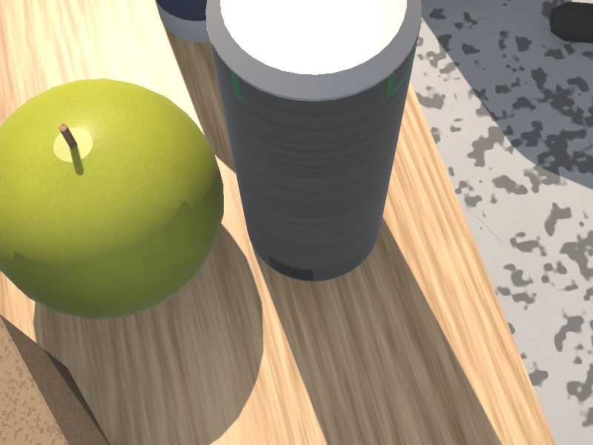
The scene depth at the spot at pixel column 110, row 254 is 23.4 centimetres.
The camera is separated from the spot at pixel column 333, row 249 by 26.5 centimetres.
Of the spot at pixel column 81, row 397 and the spot at pixel column 419, row 113, the more remote from the camera is the spot at pixel column 419, row 113.
Out of the spot at pixel column 339, row 327 and the can seen at column 313, row 122, closest to the camera is the can seen at column 313, row 122.
